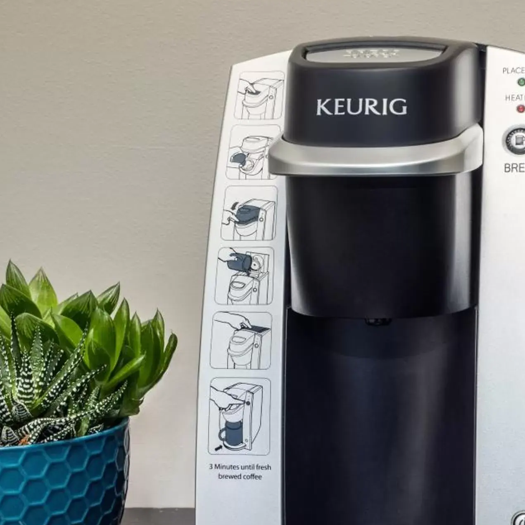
Determine the distance from the keurig coffee maker at pixel <447, 403> to the black coffee maker lid at pixel <383, 92>.
[a] 0.25 m
[b] 0.17 m
Answer: [b]
I want to know how far the black coffee maker lid at pixel <383, 92> is from the camera.
[a] 2.47 m
[b] 1.38 m
[c] 0.77 m
[d] 0.43 m
Answer: [c]
What's the range from the camera to the keurig coffee maker at pixel <447, 403>?
[a] 0.62 m
[b] 0.31 m
[c] 0.87 m
[d] 0.44 m
Answer: [c]
